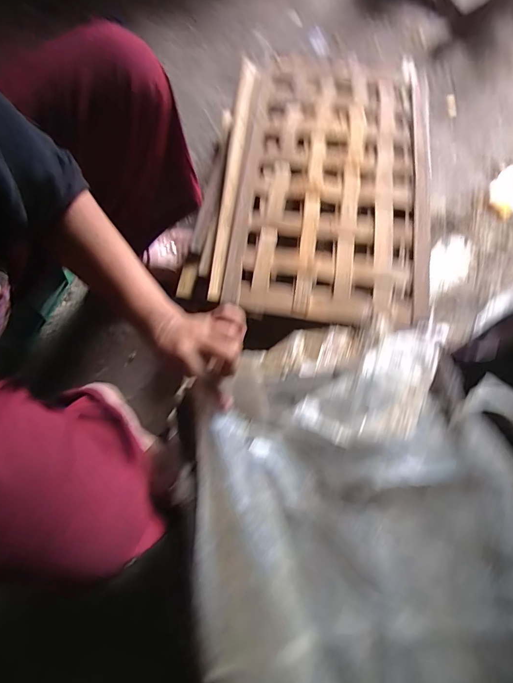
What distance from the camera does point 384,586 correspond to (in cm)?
41.7

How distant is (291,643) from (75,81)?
671mm

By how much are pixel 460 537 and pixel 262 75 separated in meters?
0.865

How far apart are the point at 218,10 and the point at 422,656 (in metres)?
1.671

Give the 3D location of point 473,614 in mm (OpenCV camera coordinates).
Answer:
(228, 287, 409)

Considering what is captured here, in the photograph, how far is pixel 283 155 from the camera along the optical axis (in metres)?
0.719

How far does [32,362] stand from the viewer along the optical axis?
32.30 inches

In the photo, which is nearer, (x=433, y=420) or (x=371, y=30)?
(x=433, y=420)

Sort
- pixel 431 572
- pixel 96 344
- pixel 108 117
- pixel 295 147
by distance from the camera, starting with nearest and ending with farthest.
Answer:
pixel 431 572, pixel 108 117, pixel 295 147, pixel 96 344

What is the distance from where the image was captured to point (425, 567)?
16.59 inches

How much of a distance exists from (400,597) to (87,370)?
68.8cm

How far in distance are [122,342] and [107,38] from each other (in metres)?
0.553

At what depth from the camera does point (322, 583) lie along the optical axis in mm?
416

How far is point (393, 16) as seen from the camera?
117.9 centimetres

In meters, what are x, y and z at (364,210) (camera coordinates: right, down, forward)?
(0.196, -0.238, 0.694)

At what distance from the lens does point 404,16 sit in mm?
1174

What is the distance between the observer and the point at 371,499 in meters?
0.442

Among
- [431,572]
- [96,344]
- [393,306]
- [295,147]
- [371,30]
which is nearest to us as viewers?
[431,572]

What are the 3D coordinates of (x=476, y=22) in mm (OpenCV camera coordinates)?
(730, -1061, 1269)

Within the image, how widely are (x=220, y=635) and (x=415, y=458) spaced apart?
0.898 feet

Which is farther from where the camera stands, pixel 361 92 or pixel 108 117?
pixel 361 92

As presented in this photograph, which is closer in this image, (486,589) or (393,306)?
(486,589)

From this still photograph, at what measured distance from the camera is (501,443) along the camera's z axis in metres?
0.453
